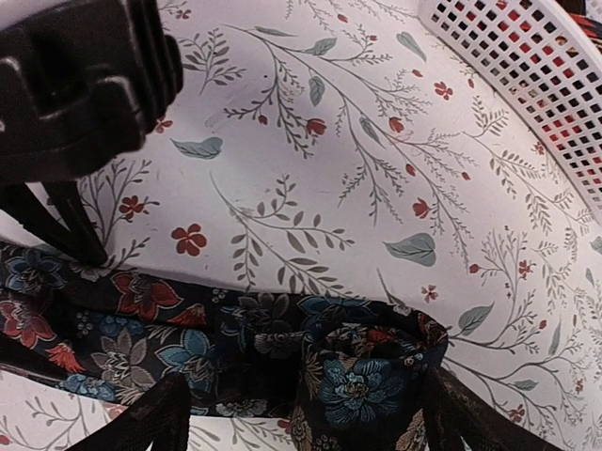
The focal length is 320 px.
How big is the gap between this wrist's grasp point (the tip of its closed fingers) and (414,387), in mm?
36

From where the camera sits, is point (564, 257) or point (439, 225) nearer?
point (439, 225)

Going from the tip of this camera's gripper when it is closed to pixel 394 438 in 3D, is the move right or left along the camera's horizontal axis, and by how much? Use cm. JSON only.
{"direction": "right", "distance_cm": 3.1}

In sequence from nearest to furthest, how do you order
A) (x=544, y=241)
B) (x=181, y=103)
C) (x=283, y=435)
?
(x=283, y=435)
(x=181, y=103)
(x=544, y=241)

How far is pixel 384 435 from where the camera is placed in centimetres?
9.1

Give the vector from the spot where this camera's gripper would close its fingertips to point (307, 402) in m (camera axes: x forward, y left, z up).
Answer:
(0.009, 0.000, -0.012)

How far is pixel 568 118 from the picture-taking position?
171 mm

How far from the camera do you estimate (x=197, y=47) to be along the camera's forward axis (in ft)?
0.578

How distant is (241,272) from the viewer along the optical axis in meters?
0.152

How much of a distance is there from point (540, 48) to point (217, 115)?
211 millimetres

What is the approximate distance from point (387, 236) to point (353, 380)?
0.096 m

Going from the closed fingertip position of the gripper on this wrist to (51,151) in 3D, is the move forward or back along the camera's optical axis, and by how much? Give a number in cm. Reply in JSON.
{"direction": "back", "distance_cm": 6.0}

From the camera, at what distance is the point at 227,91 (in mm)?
173

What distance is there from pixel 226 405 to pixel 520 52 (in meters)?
0.275

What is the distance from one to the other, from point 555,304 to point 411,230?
5.79 inches

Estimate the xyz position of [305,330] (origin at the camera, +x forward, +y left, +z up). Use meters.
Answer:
(0.146, -0.001, -0.050)

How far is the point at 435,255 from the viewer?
0.176 meters

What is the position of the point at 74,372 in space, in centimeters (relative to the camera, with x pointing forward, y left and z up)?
(11.6, 11.0, -7.2)

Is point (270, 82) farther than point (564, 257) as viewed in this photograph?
No

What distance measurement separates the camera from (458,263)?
0.583 feet

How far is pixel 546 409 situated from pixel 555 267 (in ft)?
0.372

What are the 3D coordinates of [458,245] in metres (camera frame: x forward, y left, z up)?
(0.181, -0.096, -0.014)

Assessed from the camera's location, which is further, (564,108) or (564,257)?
(564,257)

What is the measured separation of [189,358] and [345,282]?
3.34 inches

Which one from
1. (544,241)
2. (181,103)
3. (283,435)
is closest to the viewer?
(283,435)

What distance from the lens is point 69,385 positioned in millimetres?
116

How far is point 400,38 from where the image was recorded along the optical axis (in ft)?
0.699
